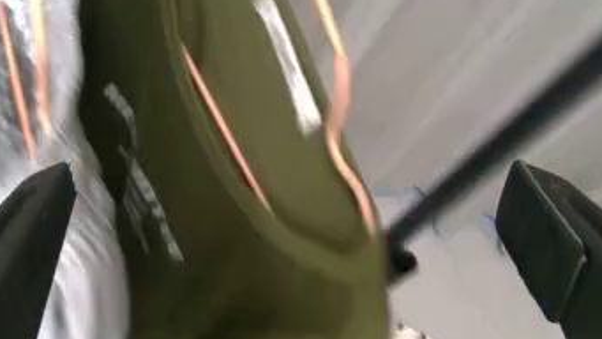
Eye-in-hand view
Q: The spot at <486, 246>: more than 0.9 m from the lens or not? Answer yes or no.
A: yes
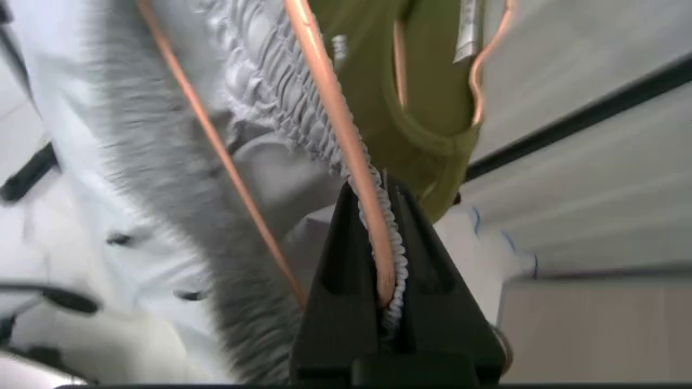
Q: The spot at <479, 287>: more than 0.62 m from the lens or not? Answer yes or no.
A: yes
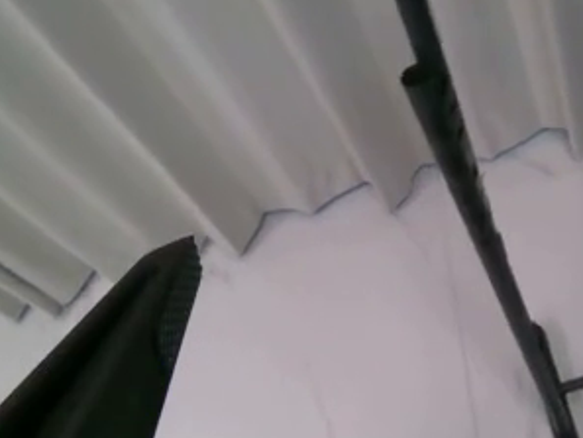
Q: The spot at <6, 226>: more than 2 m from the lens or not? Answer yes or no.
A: no
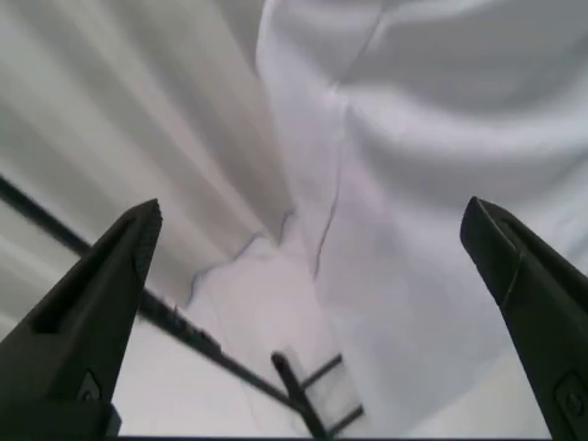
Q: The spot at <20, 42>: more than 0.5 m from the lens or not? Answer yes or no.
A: yes
